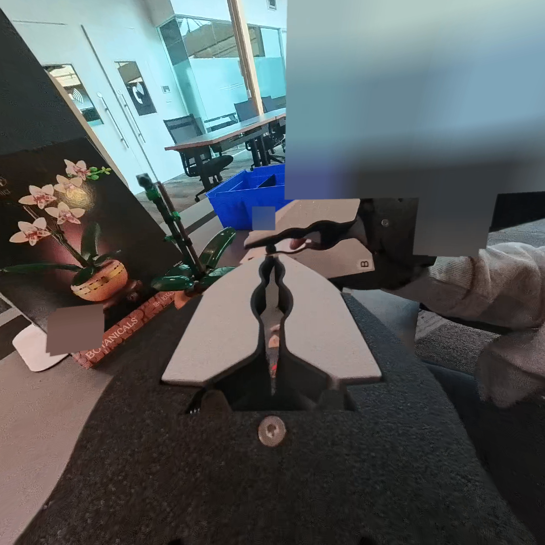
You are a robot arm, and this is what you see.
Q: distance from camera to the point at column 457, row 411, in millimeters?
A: 302 mm.
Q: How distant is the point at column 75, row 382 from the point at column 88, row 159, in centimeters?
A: 30.3 cm.
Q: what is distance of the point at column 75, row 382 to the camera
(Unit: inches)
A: 12.0 in.
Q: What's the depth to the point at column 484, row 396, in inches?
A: 11.8 in.
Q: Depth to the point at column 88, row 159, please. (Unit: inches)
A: 12.5 in.
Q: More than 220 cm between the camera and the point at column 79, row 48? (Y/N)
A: Y.
